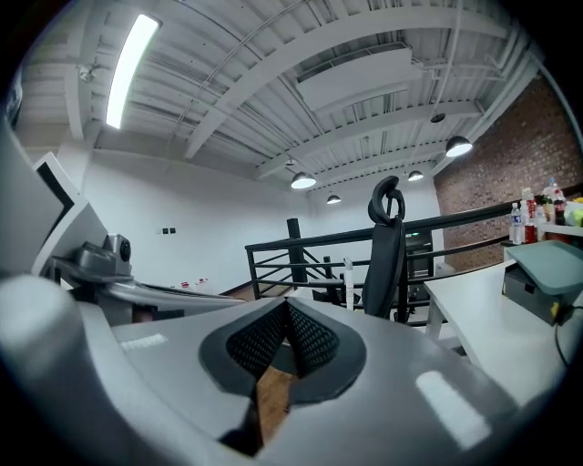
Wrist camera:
The scene depth at pixel [230, 169] is 2.91 m.
The z-distance from the camera to pixel [239, 162] is 3.12 m.
Looking through the camera, pixel [199, 148] is about 2.27 m away.
Along the camera's viewing axis, pixel [343, 116] is 2.11 m out.
